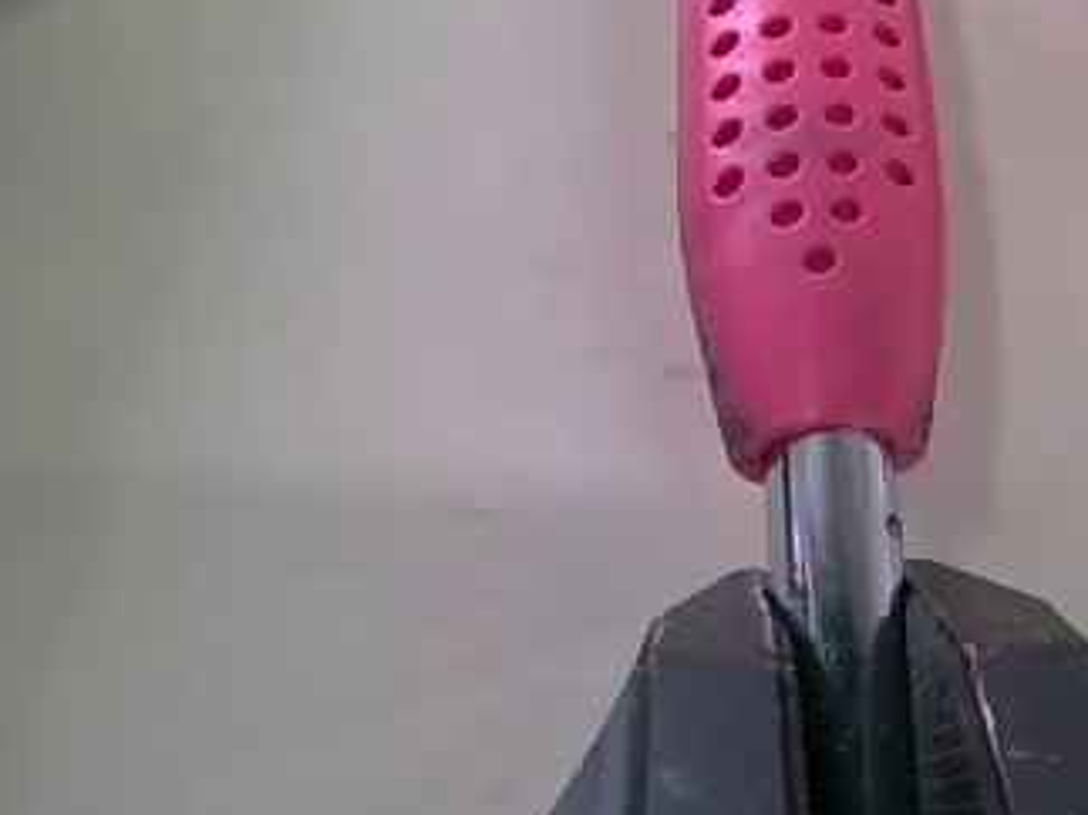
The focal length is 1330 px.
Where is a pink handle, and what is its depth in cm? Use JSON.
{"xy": [810, 170], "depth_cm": 10.6}
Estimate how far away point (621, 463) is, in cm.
12.2
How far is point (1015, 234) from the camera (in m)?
0.140
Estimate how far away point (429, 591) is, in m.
0.115
